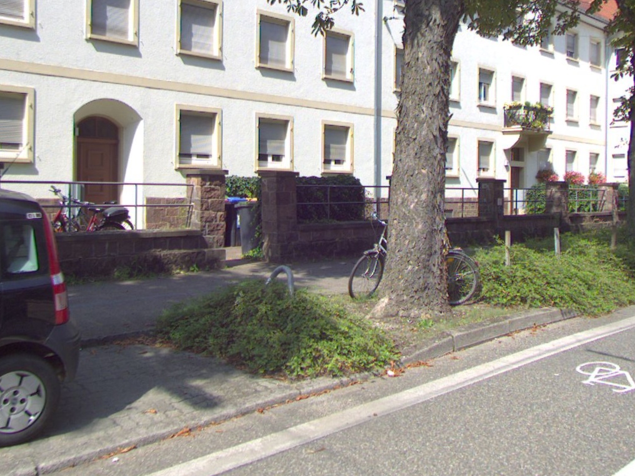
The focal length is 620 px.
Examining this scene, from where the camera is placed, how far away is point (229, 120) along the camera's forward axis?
57.6 feet

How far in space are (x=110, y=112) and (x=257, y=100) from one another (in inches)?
180

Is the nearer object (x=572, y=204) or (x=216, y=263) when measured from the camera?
(x=216, y=263)

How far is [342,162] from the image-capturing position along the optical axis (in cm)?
2134

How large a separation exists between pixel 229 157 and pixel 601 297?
37.6 feet

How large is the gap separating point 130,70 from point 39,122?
2.71m

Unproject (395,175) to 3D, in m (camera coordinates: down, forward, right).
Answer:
(-0.71, 7.32, 0.91)

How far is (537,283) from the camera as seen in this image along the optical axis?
8.12m

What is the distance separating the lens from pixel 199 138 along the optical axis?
56.0 ft

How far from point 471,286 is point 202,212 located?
4375 mm

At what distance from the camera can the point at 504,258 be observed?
8.36 m

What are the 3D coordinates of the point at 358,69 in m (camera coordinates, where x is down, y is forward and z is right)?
(-5.54, 21.02, 1.38)

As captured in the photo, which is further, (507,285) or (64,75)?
(64,75)

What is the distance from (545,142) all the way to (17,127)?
75.7 feet

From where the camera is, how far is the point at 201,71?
1677cm

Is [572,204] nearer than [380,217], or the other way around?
[380,217]

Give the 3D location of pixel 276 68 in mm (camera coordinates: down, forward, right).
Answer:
(-4977, 18576, -1269)

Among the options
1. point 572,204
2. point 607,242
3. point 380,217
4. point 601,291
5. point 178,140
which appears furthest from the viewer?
point 572,204

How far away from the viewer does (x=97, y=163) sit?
15.7 m

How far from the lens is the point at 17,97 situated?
13586 mm

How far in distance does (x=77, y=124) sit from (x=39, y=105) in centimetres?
147

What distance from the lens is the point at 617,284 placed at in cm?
895

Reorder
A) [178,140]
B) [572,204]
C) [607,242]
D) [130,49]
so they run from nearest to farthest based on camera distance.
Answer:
[607,242]
[130,49]
[178,140]
[572,204]
